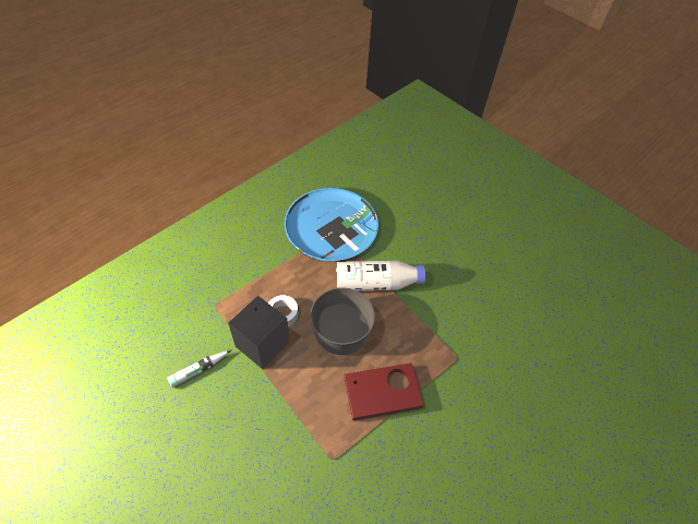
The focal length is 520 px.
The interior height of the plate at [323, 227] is 0.5 in.
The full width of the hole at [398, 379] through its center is 1.3 in.
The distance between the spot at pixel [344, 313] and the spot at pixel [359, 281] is 2.3 in.
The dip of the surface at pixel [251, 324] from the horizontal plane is 0°.
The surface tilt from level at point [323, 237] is 0°.
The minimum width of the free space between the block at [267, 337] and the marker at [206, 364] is 0.3 in.
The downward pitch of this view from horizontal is 55°.
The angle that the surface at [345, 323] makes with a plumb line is 90°.
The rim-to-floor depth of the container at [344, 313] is 1.6 in.
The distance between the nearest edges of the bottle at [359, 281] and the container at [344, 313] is 0.5 in.
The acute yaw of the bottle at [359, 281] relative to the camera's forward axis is 83°.
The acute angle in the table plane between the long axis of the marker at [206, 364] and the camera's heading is 54°.
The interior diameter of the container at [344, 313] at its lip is 3.7 in.
